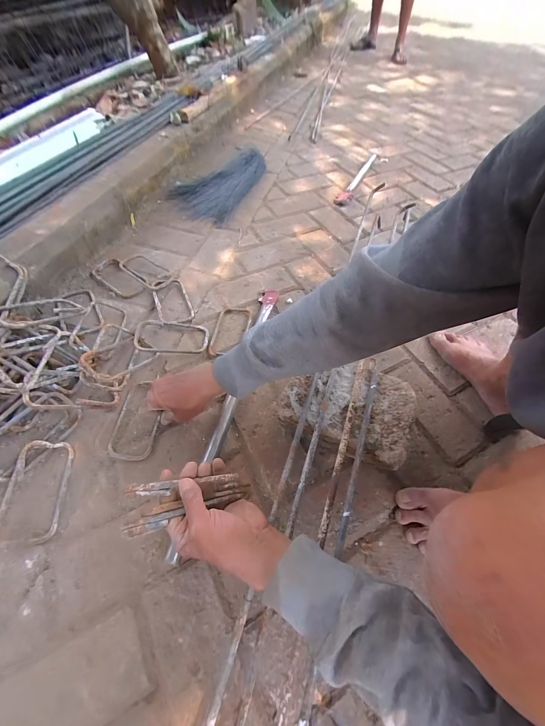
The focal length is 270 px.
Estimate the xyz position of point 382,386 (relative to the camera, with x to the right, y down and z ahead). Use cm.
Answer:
(19.1, 4.1, 47.6)

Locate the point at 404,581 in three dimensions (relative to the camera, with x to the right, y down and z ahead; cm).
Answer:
(19.1, 31.7, 39.6)

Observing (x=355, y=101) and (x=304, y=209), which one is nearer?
(x=304, y=209)

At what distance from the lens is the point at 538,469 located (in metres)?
0.152

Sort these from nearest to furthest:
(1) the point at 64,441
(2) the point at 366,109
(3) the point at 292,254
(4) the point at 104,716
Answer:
(4) the point at 104,716 < (1) the point at 64,441 < (3) the point at 292,254 < (2) the point at 366,109

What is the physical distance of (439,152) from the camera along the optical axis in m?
1.193

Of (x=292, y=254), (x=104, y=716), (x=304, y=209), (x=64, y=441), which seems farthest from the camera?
(x=304, y=209)

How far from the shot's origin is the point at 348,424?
421 mm

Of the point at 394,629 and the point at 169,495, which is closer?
the point at 394,629

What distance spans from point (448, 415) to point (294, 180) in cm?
95.3

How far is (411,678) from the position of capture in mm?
224

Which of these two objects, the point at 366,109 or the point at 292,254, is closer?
the point at 292,254

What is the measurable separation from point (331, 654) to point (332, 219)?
0.983 metres

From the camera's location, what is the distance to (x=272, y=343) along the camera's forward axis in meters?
0.361

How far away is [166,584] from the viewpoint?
1.261 ft

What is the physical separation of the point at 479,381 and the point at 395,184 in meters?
0.882

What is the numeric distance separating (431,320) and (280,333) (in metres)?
0.170

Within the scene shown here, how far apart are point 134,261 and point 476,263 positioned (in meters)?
0.726

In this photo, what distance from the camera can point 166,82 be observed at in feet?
3.419

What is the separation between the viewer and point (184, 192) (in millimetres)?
865

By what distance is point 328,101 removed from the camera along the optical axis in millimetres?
1604

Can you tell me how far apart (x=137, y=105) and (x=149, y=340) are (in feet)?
3.395

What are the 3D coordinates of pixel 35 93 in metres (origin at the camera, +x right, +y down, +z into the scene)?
(-0.992, -1.125, 1.143)
